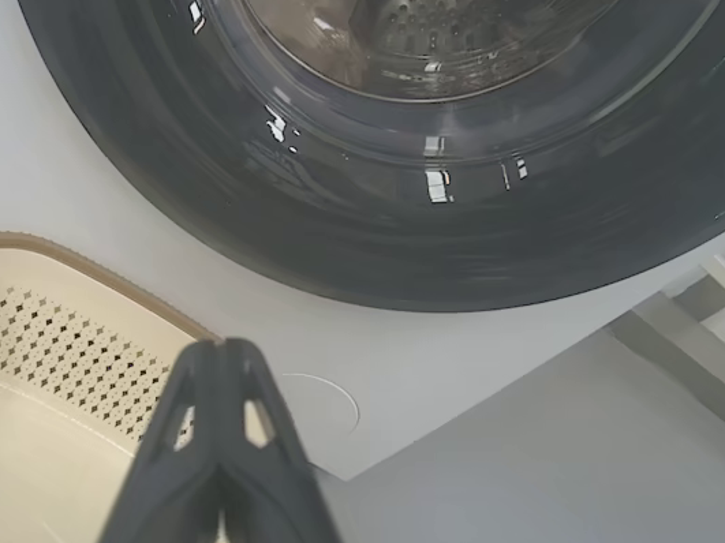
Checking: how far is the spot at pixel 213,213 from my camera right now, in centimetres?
41.3 cm
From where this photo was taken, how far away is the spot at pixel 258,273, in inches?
17.8 in
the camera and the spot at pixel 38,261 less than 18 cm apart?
no
